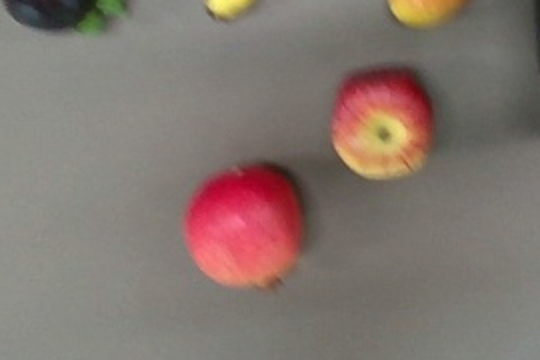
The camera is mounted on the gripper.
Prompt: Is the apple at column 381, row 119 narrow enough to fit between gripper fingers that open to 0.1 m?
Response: yes

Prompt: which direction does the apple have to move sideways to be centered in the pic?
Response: left

